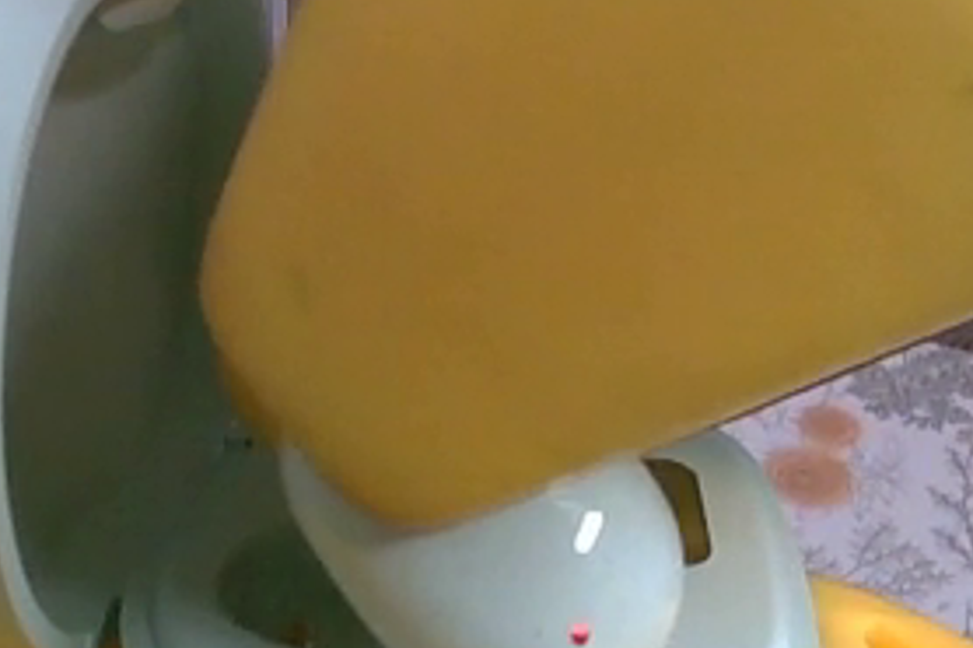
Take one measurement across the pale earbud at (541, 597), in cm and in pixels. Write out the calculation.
Real size: about 1.6 cm
Endpoints: (342, 589), (678, 603)
Size in pixels = sqrt((678 - 342)^2 + (603 - 589)^2) = 336 px
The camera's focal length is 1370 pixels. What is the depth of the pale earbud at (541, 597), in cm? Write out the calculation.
Depth = focal length * real size / size in pixels = 1370 * 1.6 / 336 = 6.5 cm
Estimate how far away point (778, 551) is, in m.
0.081
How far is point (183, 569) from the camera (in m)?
0.074
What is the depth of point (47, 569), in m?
0.074
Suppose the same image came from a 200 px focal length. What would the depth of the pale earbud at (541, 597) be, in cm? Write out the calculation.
Depth = focal length * real size / size in pixels = 200 * 1.6 / 336 = 1.0 cm
